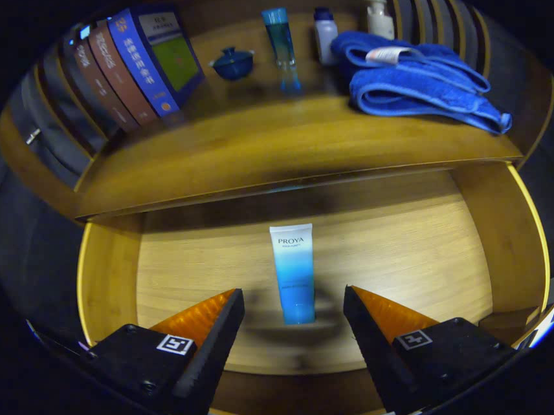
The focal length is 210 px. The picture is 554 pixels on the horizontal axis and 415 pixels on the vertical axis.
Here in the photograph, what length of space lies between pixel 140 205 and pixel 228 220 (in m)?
0.130

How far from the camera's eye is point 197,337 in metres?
0.077

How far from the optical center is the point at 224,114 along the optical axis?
0.696ft

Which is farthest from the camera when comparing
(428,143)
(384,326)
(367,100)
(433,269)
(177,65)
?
(177,65)

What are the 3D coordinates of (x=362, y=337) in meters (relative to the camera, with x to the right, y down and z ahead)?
(0.046, 0.084, 0.090)

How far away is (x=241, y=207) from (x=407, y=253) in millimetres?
219

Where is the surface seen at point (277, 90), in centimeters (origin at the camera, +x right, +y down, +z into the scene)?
(-0.2, -16.3, 22.2)

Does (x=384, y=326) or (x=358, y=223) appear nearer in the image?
(x=384, y=326)

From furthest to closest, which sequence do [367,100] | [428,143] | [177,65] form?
[177,65]
[367,100]
[428,143]

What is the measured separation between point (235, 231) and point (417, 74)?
279 millimetres

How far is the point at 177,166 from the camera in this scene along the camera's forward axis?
17.6 cm

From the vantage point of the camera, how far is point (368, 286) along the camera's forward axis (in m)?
0.199

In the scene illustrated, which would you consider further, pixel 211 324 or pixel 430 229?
pixel 430 229

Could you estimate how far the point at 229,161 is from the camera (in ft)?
0.534

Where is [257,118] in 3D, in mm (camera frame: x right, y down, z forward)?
(-21, -100, 192)

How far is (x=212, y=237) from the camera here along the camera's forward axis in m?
0.267

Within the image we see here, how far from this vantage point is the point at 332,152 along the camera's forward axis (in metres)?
0.146

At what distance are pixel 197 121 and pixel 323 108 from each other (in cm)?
14.3

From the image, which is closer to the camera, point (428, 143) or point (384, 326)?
point (384, 326)

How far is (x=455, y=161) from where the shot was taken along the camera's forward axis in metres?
0.115

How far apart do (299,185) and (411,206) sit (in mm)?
180

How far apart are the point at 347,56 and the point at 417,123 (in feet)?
0.313

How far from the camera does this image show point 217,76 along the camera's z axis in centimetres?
31.4
